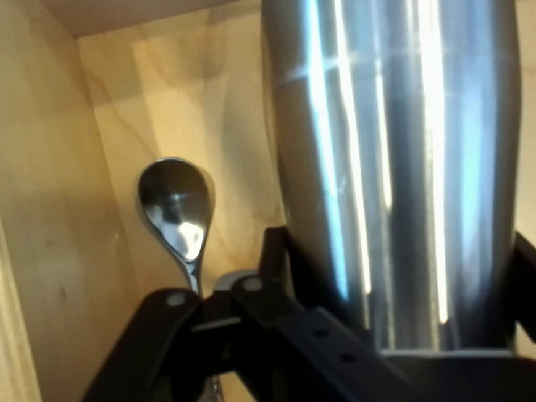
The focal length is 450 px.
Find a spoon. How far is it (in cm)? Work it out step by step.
Position in the image: (175, 202)
Edges: (152, 232), (210, 220)
Apparent size = √((210 - 152)² + (232 - 220)²) = 59 px
True size ≈ 2.3 cm
Distance from the camera = focal length × true size / apparent size = 450 × 2.3 / 59 = 17.5 cm
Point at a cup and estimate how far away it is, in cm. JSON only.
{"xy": [395, 133], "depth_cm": 12.6}
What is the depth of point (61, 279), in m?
0.12
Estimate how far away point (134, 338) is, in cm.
9.8
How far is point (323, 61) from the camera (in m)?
0.13
